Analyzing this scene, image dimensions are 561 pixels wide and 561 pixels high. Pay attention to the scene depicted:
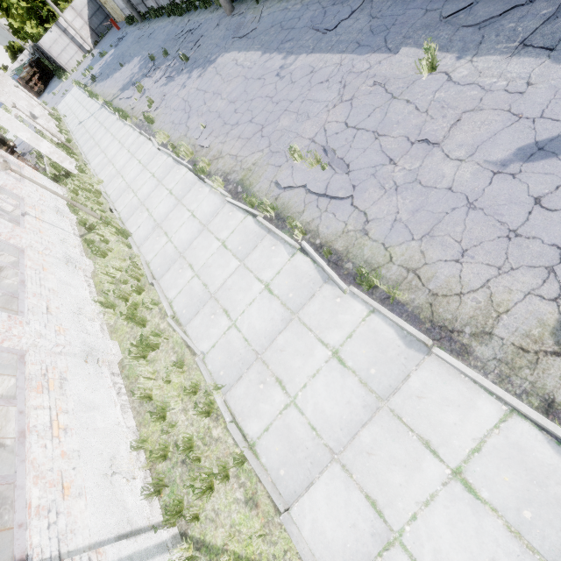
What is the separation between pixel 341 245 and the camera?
17.3 feet

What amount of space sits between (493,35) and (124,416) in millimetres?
10757

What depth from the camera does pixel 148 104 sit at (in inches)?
549

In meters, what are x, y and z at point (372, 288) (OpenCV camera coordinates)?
(1.51, 0.14, 4.62)

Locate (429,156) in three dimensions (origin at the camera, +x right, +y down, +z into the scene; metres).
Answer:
(2.72, -2.27, 5.14)

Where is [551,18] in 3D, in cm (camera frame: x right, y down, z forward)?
(492, -474, 508)

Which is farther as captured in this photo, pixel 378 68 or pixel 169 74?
pixel 169 74

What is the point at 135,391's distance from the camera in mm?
6332

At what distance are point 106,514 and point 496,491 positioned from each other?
17.0 feet

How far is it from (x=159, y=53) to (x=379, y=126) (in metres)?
19.1

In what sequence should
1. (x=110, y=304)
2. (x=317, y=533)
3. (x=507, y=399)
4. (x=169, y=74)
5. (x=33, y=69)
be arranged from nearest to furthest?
1. (x=507, y=399)
2. (x=317, y=533)
3. (x=110, y=304)
4. (x=169, y=74)
5. (x=33, y=69)

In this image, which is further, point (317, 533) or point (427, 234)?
point (427, 234)

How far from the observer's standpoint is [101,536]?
3908 mm

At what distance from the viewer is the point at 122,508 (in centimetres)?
439

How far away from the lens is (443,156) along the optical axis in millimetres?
4992

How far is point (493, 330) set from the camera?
11.8ft

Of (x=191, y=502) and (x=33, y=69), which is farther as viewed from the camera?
(x=33, y=69)

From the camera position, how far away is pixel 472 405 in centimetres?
339

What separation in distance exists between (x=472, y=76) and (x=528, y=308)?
4722 millimetres

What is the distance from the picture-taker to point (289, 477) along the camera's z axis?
405 cm

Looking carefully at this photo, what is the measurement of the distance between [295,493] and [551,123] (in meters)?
6.71

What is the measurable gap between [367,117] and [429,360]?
5392 millimetres

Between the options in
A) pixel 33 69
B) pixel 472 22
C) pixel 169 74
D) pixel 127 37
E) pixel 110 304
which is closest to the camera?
pixel 472 22
